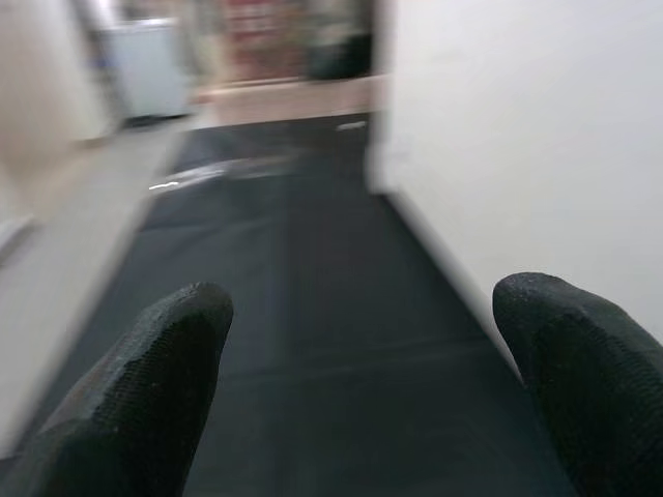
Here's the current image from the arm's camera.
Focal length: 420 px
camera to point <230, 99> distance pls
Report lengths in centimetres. Its depth is about 102.9 cm.
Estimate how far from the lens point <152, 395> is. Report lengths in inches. The depth is 2.6 in.
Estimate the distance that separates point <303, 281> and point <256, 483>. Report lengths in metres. Around 0.165 m.
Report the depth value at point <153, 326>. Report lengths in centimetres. I'd say 7.4 cm.
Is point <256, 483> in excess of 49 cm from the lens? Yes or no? No.
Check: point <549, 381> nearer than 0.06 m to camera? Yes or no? No.
